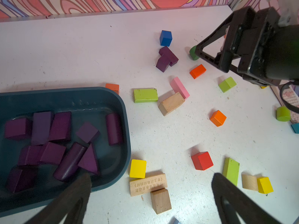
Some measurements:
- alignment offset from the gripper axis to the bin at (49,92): Left by 17.5 cm, up by 1.5 cm.
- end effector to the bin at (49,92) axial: 14.4 cm.
